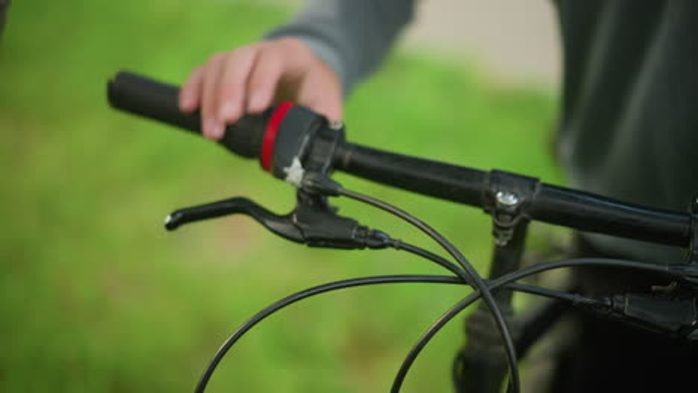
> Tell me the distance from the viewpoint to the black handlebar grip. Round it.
67 centimetres
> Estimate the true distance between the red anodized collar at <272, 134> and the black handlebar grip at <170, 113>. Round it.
9 centimetres
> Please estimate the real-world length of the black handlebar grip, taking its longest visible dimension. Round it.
11 centimetres
